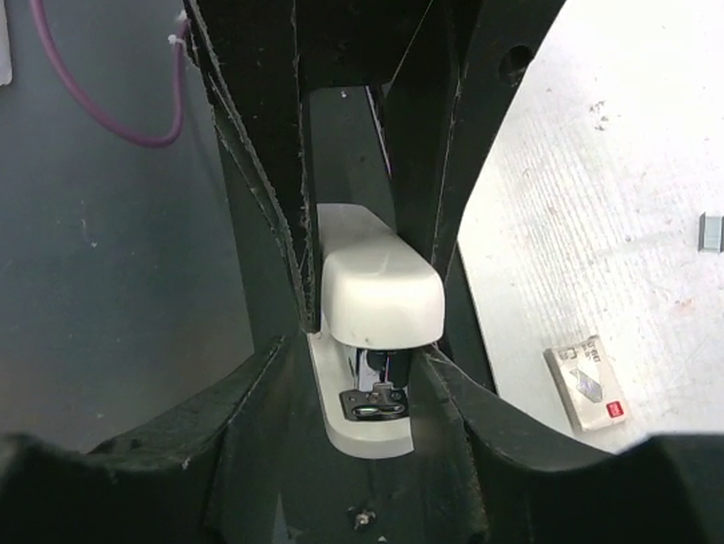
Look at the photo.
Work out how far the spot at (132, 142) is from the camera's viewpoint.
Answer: 47.6 centimeters.
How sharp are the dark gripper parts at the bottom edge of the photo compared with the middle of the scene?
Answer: They look blurrier than the middle of the scene.
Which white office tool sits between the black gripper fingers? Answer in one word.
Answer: Stapler
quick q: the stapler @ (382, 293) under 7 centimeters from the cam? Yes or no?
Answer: No.
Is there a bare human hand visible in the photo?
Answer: No, there isn't one.
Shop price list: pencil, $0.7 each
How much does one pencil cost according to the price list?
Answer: $0.7 each
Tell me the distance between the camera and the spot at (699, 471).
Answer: 3.2 centimeters.
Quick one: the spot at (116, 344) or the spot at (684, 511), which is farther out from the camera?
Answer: The spot at (116, 344).
